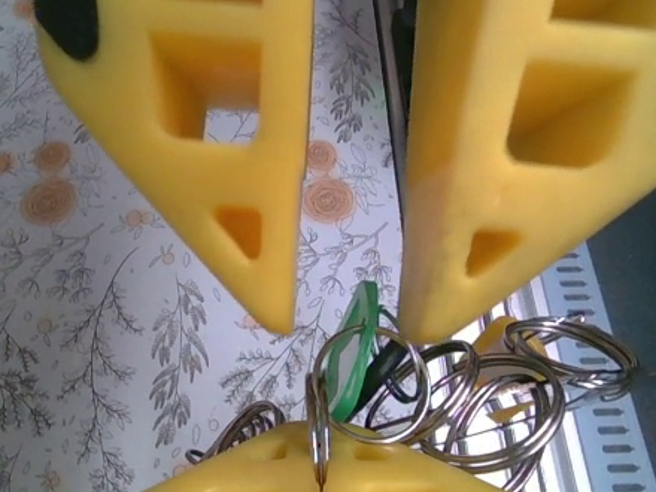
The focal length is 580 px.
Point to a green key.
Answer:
(349, 355)

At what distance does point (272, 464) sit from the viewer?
0.251 ft

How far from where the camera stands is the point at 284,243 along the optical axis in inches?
2.43

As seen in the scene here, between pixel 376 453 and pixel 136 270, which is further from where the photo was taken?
pixel 136 270

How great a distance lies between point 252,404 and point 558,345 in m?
0.201

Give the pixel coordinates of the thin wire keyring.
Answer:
[318,421]

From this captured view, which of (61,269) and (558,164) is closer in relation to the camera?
(558,164)

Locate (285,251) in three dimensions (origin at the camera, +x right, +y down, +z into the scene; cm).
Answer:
(-0.5, 0.1, 6.2)

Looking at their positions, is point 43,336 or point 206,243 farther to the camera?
point 43,336

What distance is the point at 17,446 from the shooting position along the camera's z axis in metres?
0.333

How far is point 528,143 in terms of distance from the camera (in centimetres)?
7.5

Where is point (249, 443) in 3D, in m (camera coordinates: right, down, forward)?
(-0.011, 0.028, 0.083)

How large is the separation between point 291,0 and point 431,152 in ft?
0.081

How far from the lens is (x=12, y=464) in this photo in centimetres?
32.8

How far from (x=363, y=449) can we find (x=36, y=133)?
17.44 inches

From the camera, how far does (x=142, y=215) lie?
41.2 cm

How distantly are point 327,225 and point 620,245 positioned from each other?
8.33 inches

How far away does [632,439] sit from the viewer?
0.357m

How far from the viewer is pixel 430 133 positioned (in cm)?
7.1
